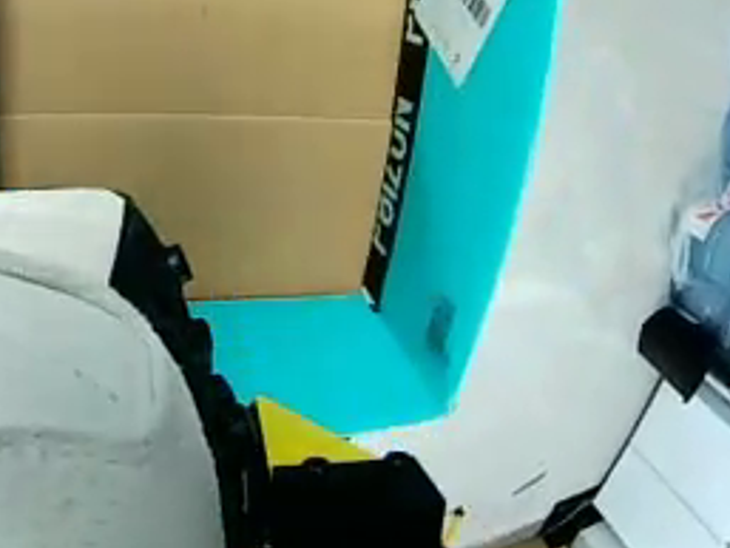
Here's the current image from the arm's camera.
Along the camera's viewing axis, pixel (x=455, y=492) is 221.3cm out.
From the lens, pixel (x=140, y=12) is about 31.3cm away.
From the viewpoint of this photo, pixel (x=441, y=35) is 34.3cm away.
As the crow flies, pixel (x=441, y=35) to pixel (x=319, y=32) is 8.3cm.
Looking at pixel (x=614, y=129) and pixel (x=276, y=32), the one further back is pixel (x=614, y=129).
